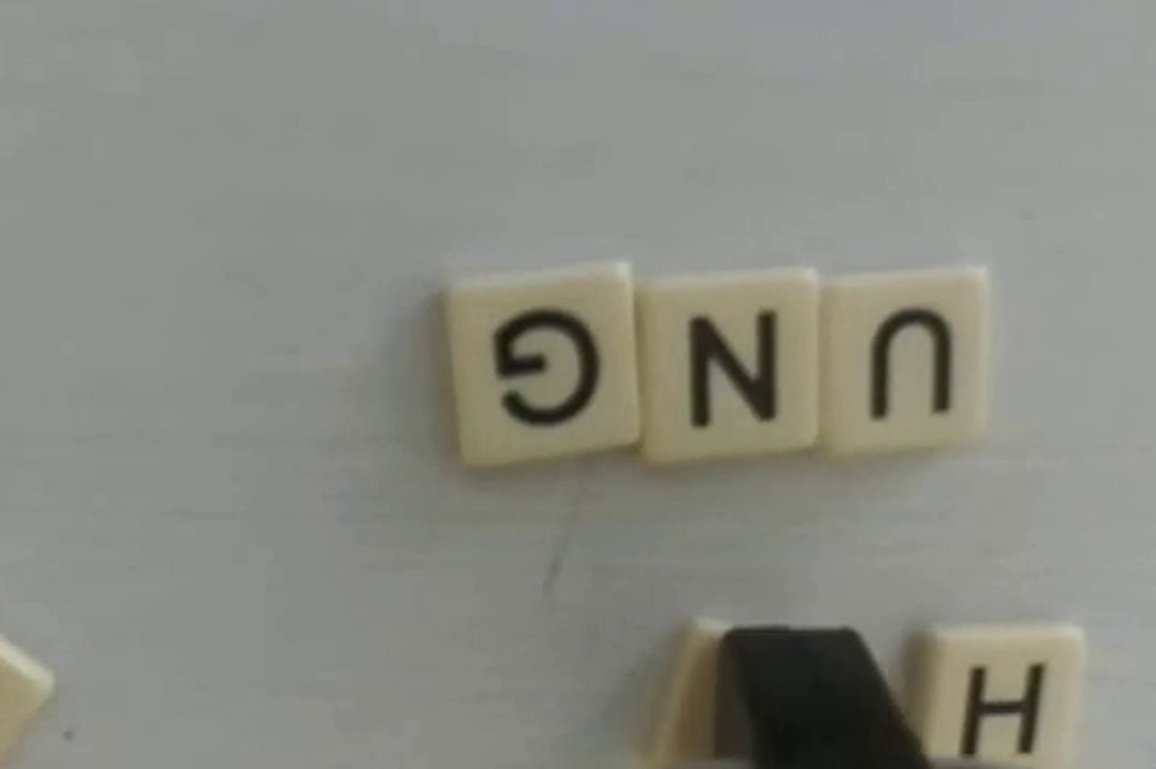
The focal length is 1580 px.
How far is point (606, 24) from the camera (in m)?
0.154
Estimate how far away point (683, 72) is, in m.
0.157
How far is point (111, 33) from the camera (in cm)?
14.6
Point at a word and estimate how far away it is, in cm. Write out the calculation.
Pixel: (772, 359)
Opposite edges: (453, 368), (987, 356)
Size in pixels = sqrt((987 - 453)**2 + (368 - 356)**2) = 534 px
True size ~ 5.6 cm
Depth = focal length * true size / size in pixels = 1580 * 5.6 / 534 = 16.6 cm
